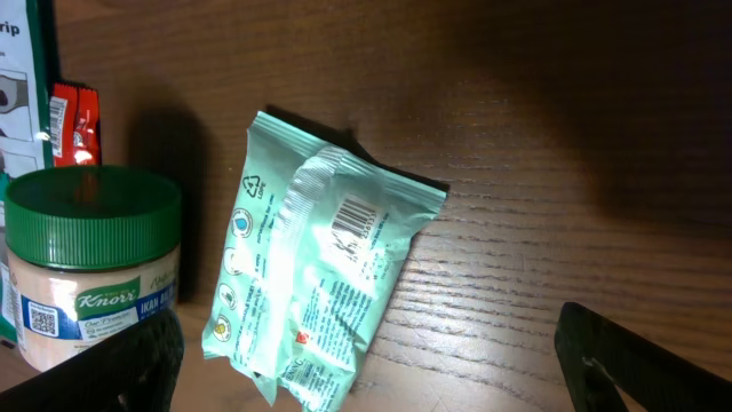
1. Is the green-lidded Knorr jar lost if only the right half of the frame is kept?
Yes
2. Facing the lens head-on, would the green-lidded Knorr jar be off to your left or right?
Right
